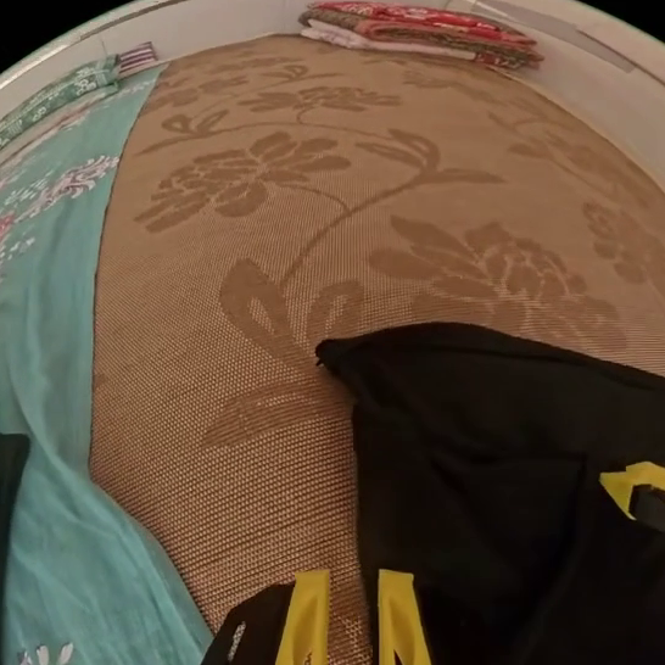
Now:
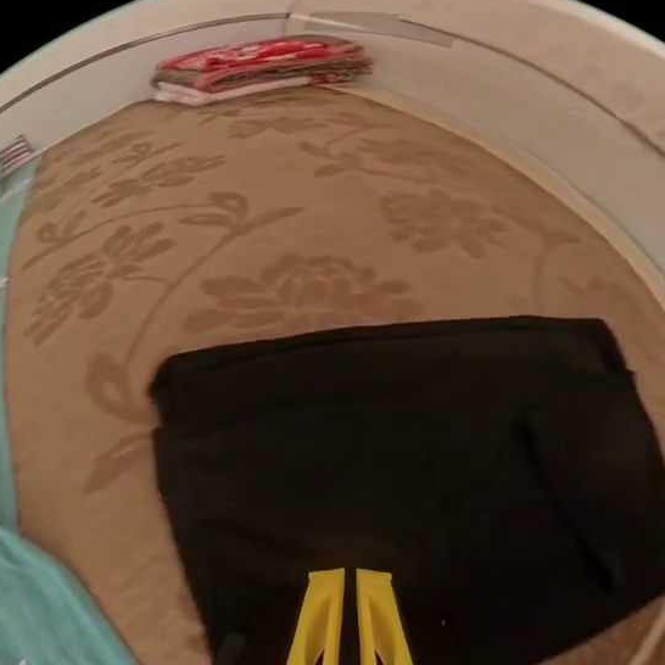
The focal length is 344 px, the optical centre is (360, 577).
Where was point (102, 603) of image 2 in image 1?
[203, 604]
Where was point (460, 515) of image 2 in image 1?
[635, 597]
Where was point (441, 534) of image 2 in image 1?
[616, 613]
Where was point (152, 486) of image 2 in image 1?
[307, 463]
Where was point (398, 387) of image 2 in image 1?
[613, 435]
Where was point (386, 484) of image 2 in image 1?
[586, 546]
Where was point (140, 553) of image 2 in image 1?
[274, 551]
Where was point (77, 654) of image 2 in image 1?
[151, 661]
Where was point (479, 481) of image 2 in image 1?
[656, 564]
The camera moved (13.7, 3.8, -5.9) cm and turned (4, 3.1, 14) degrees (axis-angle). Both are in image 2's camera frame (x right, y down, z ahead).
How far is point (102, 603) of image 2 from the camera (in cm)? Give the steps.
Same point in image 1: (203, 604)
Lens distortion: too large to triangulate
Depth by eye ≈ 28.0 cm
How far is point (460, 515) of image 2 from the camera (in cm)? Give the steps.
Same point in image 1: (635, 597)
Lens distortion: too large to triangulate
Depth by eye ≈ 32.7 cm
